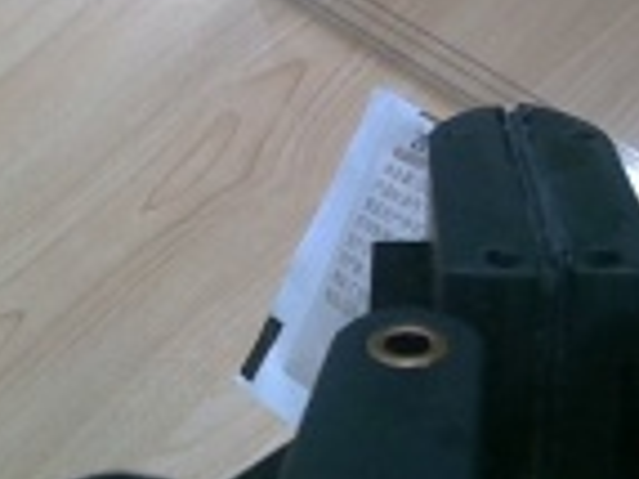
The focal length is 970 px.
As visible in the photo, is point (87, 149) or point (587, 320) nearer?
point (587, 320)

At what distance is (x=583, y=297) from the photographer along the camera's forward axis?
7.9 centimetres

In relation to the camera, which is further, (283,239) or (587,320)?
(283,239)

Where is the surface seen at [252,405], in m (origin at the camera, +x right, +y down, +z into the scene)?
(-0.014, 0.036, 0.224)

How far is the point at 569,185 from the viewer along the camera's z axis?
0.302 feet

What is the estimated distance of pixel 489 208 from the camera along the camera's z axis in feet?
0.29

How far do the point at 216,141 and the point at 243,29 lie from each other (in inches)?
1.59

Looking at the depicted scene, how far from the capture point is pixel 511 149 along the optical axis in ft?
0.34

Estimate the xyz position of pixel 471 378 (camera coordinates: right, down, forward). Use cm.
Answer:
(1.1, 1.0, 7.0)

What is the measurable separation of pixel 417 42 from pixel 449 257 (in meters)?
0.20

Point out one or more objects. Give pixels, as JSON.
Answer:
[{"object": "single white printed sachet", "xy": [359, 221]}]

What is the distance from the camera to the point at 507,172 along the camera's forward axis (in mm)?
96

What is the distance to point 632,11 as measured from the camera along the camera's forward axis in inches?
10.83

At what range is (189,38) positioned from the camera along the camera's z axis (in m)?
0.28

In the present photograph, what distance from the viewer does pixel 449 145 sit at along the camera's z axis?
0.10m

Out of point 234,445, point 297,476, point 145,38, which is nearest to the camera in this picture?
point 297,476

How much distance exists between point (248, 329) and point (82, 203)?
5.7 cm
